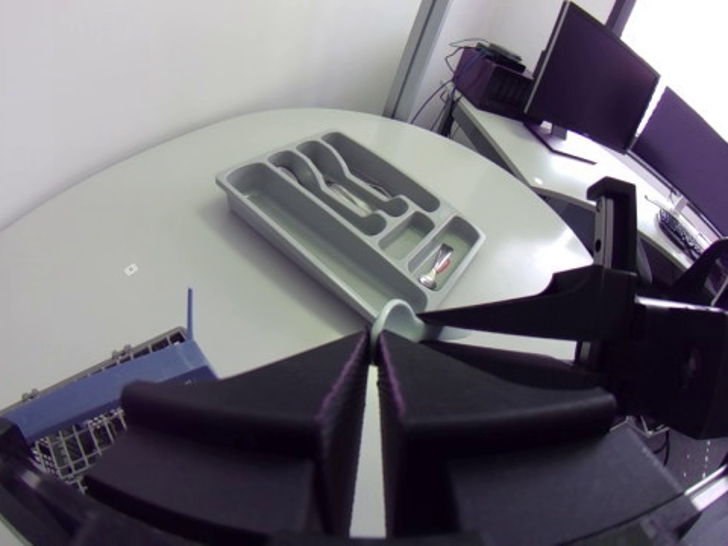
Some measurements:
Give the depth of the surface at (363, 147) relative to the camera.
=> 61.3 cm.
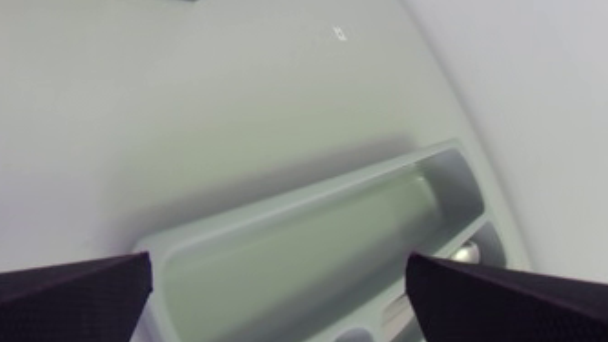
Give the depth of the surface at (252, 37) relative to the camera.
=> 35.8 cm.
